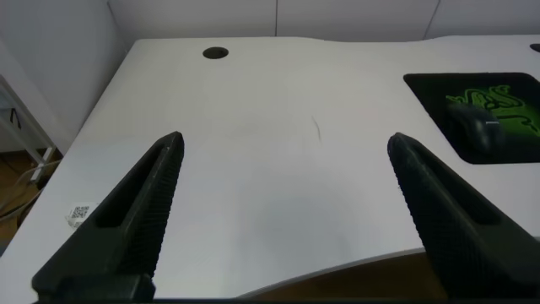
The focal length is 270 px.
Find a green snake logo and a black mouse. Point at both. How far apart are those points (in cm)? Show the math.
Green snake logo: at (516, 115), depth ≈ 48.1 cm
Black mouse: at (478, 127), depth ≈ 41.3 cm
Gap in the image plane ≈ 12.5 cm
Depth gap = 48.1 - 41.3 = 6.8 cm
Straight-line distance = √(gap in the image plane² + depth gap²) = √(12.5² + 6.8²) = 14.2 cm
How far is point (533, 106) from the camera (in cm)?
49.7
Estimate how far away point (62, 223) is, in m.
0.32
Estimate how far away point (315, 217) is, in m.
0.33
